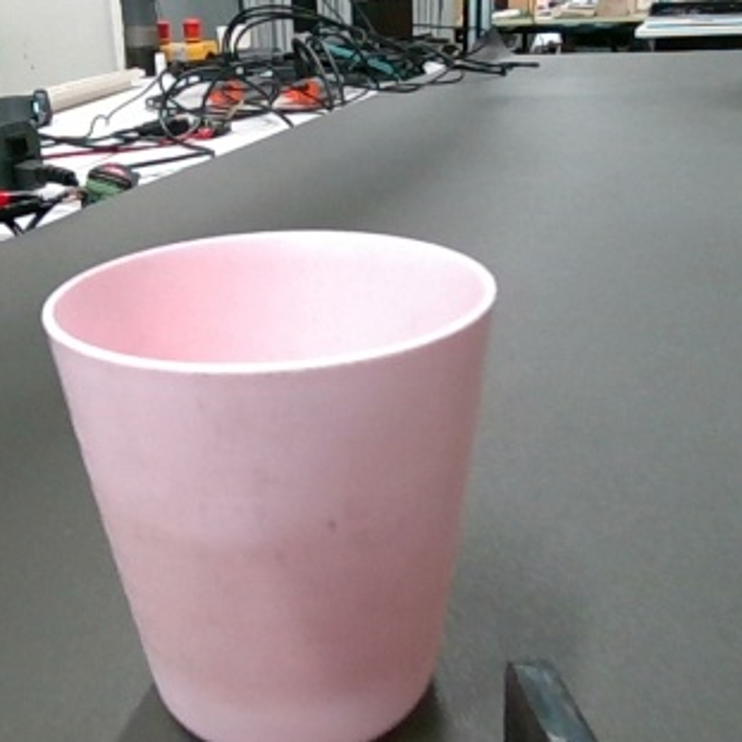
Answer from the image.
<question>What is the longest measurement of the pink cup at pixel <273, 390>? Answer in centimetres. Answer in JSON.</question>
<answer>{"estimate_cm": 9.9}</answer>
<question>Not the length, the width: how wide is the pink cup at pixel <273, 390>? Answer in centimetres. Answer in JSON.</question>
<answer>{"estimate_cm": 6.3}</answer>
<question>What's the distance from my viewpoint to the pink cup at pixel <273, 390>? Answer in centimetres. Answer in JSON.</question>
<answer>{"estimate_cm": 12.6}</answer>
